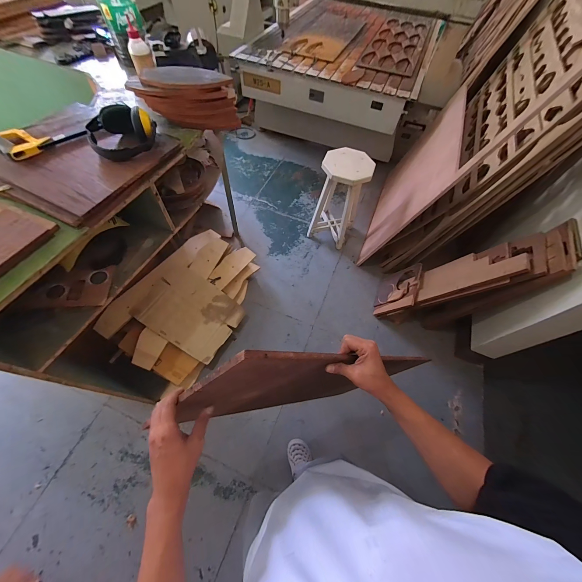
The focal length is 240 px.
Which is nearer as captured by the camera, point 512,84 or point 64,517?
point 64,517

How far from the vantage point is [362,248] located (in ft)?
6.34

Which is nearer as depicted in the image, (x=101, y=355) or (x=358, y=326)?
(x=101, y=355)

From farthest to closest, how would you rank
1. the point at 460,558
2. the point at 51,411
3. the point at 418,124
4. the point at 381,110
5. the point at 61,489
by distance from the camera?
the point at 418,124, the point at 381,110, the point at 51,411, the point at 61,489, the point at 460,558

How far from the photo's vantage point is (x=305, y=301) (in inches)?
68.06

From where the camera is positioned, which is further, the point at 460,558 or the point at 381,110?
the point at 381,110

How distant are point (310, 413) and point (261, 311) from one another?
0.71 m

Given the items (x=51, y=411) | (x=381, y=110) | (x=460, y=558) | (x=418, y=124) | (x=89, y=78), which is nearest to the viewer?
(x=460, y=558)

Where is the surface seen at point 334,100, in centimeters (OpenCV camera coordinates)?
(35.4, -155.1, 199.2)

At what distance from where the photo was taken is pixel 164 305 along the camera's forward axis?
1.39 metres

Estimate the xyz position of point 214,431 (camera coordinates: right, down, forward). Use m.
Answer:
(-0.417, 0.763, 1.327)

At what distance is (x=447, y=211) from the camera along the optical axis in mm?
1411

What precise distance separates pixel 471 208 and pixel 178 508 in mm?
1709

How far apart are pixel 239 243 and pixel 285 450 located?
140.6 centimetres

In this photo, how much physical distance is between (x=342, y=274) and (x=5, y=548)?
2.21m

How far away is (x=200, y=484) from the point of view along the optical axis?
1224 millimetres

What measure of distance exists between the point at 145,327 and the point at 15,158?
0.85m

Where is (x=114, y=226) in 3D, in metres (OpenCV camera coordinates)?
(-0.607, -0.222, 0.843)

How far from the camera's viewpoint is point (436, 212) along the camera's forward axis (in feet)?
4.83

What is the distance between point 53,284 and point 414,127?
9.442 feet

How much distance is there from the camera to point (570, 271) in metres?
0.96

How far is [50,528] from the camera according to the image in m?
1.13

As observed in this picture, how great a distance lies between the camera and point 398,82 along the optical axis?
1883 mm
